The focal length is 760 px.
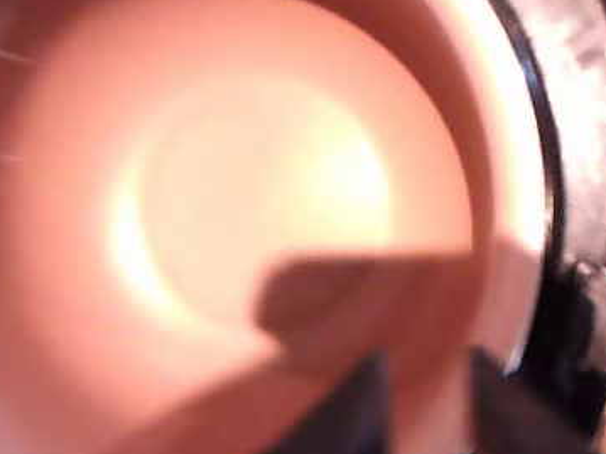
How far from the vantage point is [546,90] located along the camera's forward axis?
0.18 metres

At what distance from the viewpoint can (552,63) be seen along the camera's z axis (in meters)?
0.18

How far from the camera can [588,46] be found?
0.17m

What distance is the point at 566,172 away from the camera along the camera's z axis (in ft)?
0.58

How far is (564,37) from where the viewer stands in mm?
176

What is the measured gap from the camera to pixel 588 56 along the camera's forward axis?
0.576 feet

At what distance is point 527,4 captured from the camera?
0.18 metres

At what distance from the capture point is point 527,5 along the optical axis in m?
0.18
